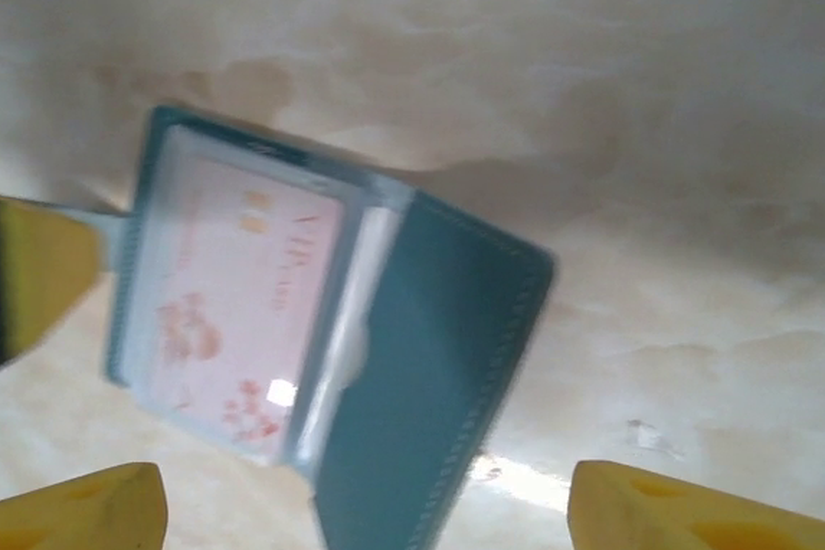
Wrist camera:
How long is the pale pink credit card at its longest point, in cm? 8.5
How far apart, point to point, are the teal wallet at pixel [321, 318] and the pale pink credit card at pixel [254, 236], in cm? 3.3
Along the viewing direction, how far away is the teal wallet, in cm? 17.4
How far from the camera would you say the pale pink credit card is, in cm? 17.4
